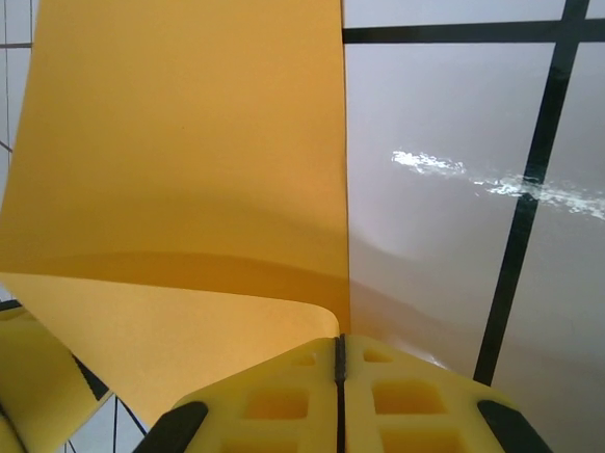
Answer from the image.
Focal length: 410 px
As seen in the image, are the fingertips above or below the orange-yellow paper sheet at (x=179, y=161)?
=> Below.
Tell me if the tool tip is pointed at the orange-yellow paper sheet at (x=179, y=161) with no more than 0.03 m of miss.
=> Nope.
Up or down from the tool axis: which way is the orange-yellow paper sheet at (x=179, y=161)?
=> Up.
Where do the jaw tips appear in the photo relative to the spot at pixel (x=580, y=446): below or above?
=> Above.
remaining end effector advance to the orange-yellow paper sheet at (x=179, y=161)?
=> 7.1 cm.
